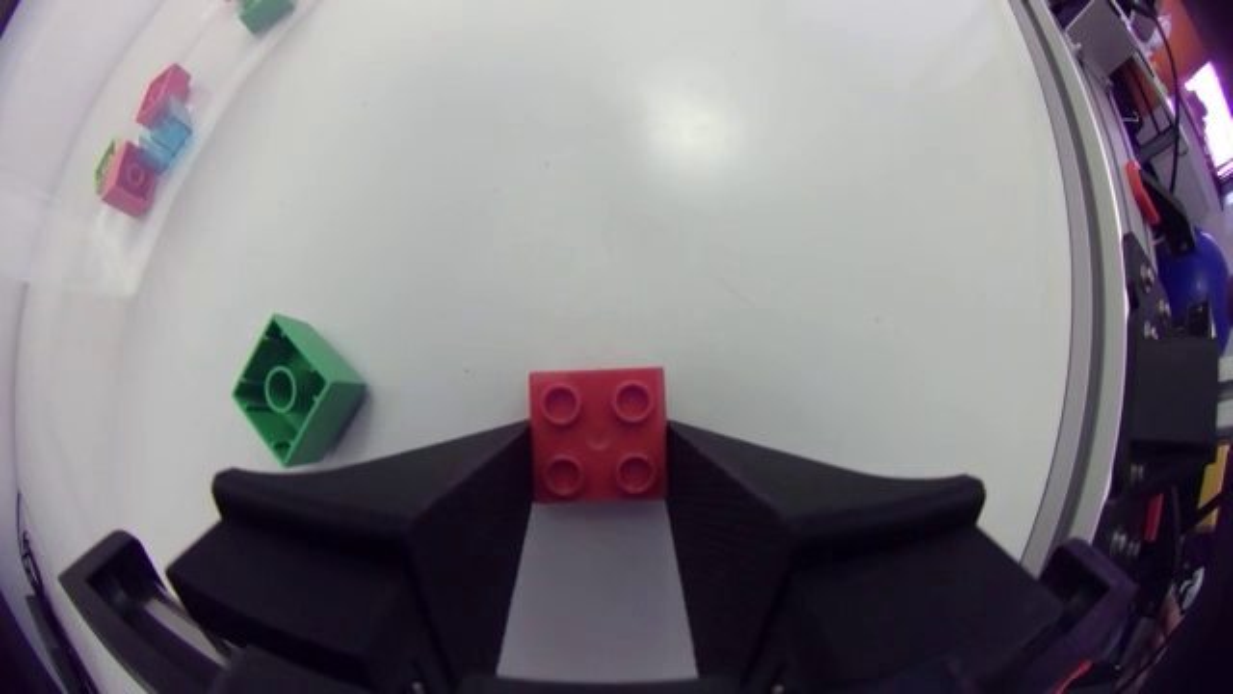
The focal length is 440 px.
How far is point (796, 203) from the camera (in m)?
0.13
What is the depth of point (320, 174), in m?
0.13
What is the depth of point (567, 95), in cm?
13.6
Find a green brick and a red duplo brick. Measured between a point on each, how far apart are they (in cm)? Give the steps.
Green brick: pixel (295, 392), depth ≈ 9.8 cm
Red duplo brick: pixel (600, 413), depth ≈ 9.2 cm
Gap across the image ≈ 8.4 cm
Depth gap = 9.8 − 9.2 = 0.6 cm
Total distance = √(gap across the image² + depth gap²) = √(8.4² + 0.6²) = 8.4 cm
